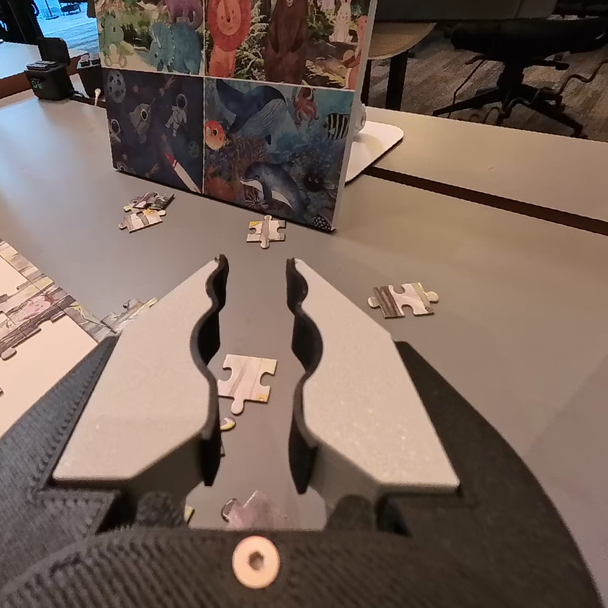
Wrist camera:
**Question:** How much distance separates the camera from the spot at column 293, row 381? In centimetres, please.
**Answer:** 23.9 centimetres.

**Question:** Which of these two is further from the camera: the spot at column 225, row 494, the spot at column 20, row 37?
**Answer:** The spot at column 20, row 37.

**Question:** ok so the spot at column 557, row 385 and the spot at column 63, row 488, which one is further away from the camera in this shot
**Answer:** The spot at column 557, row 385.

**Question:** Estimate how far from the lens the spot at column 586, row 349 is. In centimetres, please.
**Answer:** 25.6 centimetres.

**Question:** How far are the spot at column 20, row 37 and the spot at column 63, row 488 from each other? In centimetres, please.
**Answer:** 477.2 centimetres.

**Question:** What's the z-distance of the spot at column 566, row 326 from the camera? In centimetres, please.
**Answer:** 26.9 centimetres.

